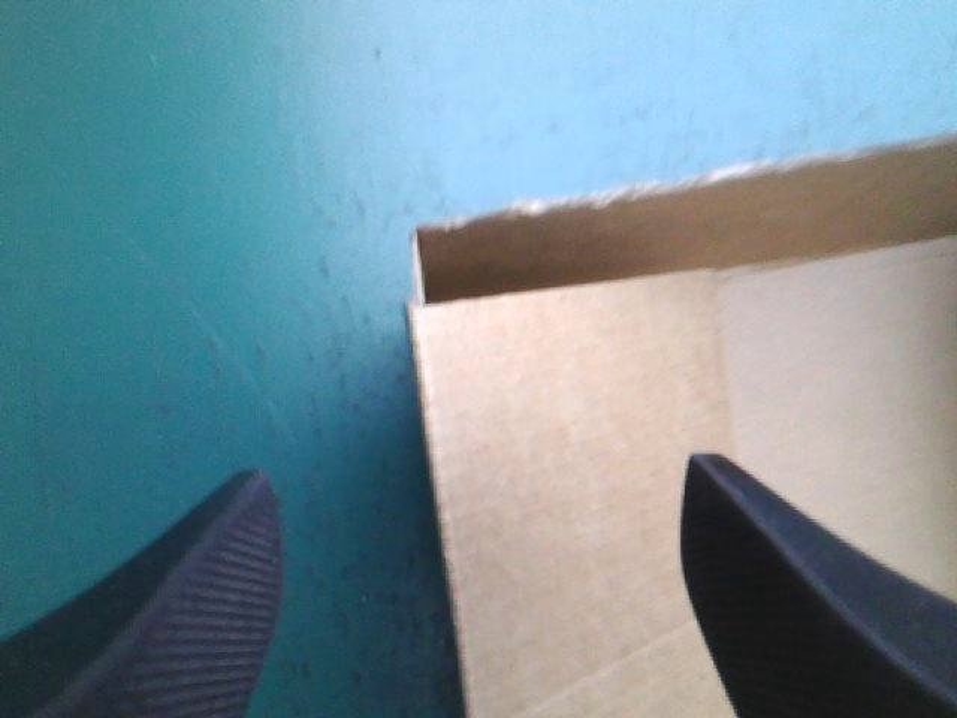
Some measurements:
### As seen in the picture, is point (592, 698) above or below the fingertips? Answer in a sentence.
In the picture, point (592, 698) is below the fingertips.

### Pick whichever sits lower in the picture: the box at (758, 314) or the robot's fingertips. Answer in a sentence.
In the picture, the robot's fingertips appear lower than the box at (758, 314).

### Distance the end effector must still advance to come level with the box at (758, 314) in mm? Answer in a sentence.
For the fingertips to be even with the box at (758, 314), the arm must advance 159 mm.

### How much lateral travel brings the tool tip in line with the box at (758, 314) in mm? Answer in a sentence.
Lining my fingers up with the box at (758, 314) takes a sideways move of 107 mm right.

